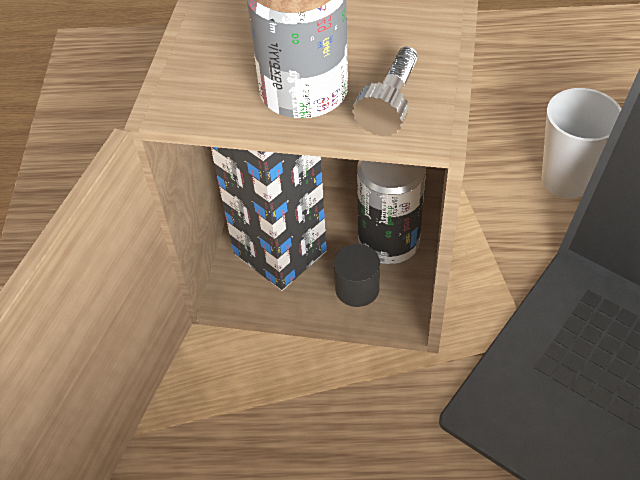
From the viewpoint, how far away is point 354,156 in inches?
24.38

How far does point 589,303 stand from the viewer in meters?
0.84

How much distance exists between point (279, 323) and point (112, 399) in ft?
0.63

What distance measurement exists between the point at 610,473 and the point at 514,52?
0.57 m

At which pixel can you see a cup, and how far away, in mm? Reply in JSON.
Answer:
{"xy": [570, 151], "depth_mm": 873}

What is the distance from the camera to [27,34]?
2247mm

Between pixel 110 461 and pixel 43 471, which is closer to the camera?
pixel 43 471

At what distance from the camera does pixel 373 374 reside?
0.82 meters

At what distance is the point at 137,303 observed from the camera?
72.3 cm

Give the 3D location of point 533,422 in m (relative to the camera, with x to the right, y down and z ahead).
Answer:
(0.197, 0.168, 0.770)

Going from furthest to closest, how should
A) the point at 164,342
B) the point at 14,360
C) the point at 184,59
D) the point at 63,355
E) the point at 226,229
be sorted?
1. the point at 226,229
2. the point at 164,342
3. the point at 184,59
4. the point at 63,355
5. the point at 14,360

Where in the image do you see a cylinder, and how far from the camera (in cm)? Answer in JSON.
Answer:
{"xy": [357, 275], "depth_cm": 81.8}

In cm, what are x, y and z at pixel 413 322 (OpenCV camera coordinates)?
(9.4, 8.3, 83.7)

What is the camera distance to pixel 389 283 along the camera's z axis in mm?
867

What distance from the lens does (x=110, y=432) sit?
73.7 centimetres

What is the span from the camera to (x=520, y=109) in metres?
1.03

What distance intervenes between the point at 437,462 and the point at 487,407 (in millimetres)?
70

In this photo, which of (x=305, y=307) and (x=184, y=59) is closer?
(x=184, y=59)

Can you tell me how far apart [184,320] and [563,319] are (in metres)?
0.38
